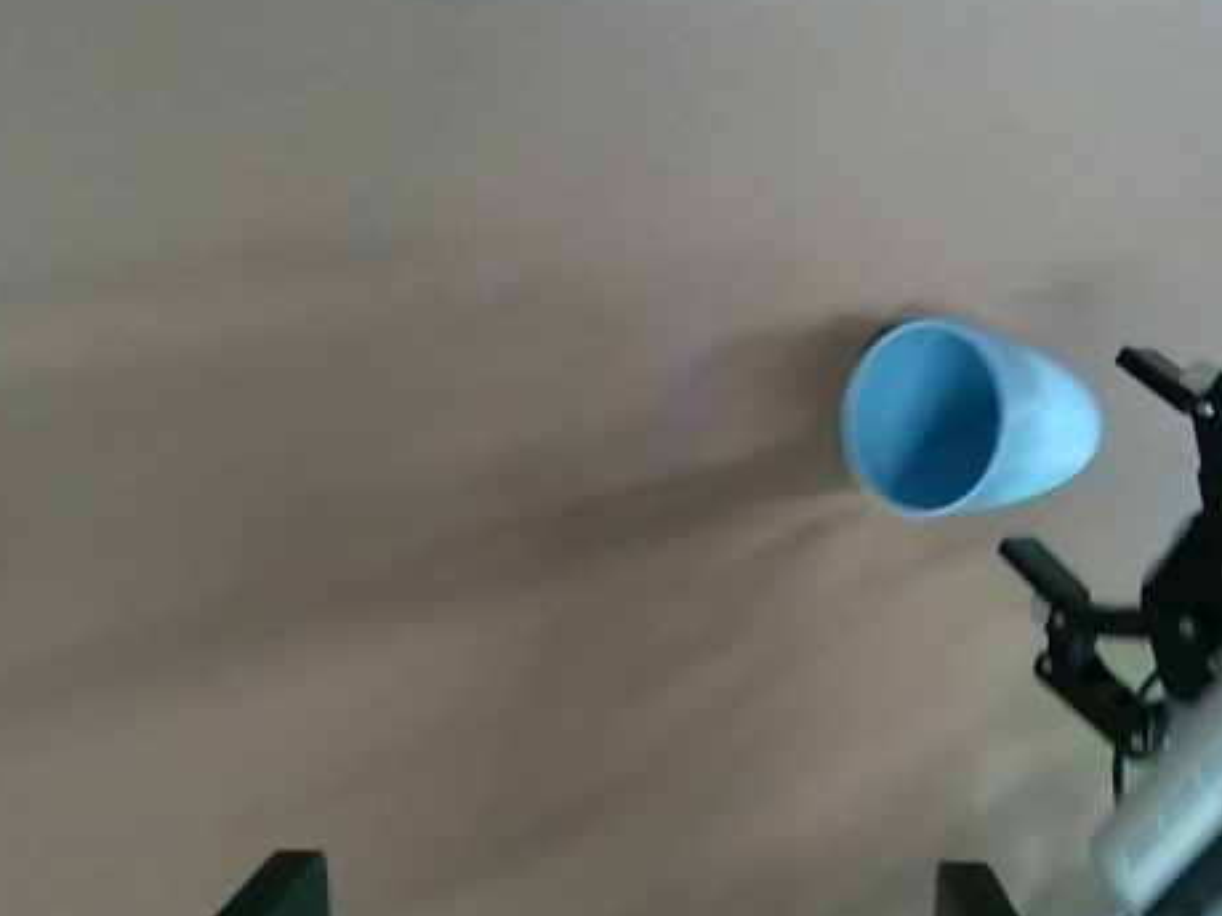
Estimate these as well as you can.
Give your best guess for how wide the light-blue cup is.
I'd estimate 7.3 cm.

